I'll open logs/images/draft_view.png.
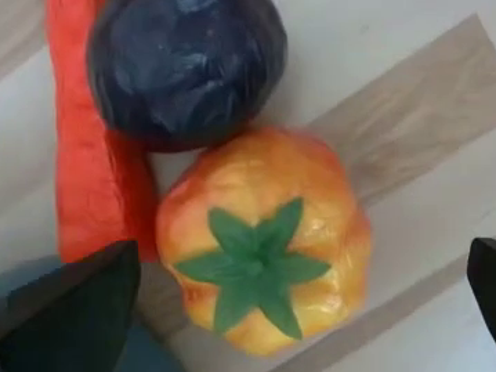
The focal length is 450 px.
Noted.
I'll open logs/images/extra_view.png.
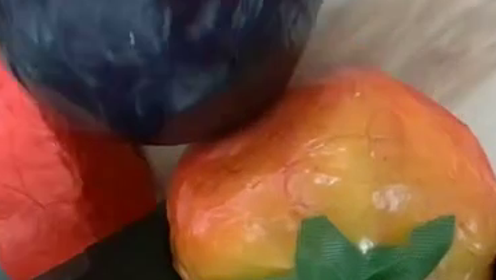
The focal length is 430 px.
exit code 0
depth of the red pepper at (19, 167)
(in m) 0.104 m
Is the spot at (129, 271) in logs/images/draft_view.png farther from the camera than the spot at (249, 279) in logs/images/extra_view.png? yes
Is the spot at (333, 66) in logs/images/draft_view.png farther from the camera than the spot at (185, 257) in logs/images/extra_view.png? yes
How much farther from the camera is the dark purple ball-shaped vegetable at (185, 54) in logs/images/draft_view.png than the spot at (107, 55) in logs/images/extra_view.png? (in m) 0.061 m
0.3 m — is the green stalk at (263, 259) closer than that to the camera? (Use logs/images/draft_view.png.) yes
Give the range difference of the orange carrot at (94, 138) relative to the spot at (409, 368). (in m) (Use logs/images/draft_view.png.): -0.052 m
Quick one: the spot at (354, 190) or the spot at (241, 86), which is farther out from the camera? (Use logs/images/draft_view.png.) the spot at (354, 190)
